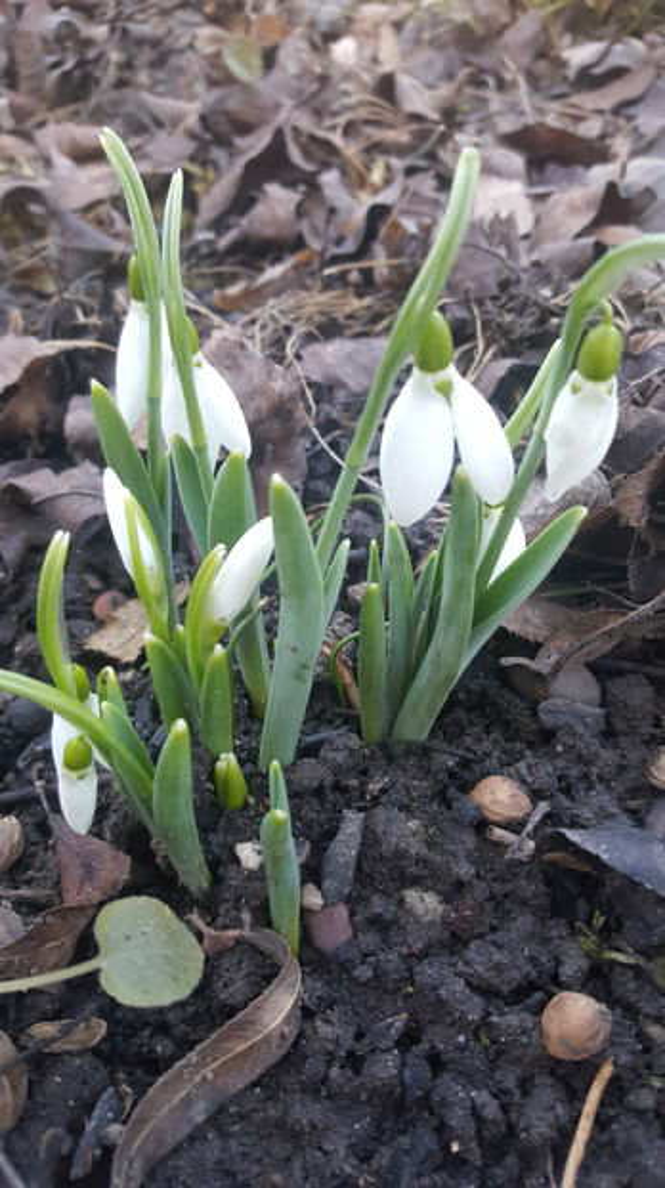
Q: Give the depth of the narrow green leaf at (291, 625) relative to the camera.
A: 322 mm
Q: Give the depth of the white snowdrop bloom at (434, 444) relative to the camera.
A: 299 mm
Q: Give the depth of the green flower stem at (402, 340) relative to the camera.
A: 288 mm
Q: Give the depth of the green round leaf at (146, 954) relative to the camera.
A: 321 mm
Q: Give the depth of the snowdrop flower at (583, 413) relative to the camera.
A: 293 mm
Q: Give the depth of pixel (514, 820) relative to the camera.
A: 361 mm
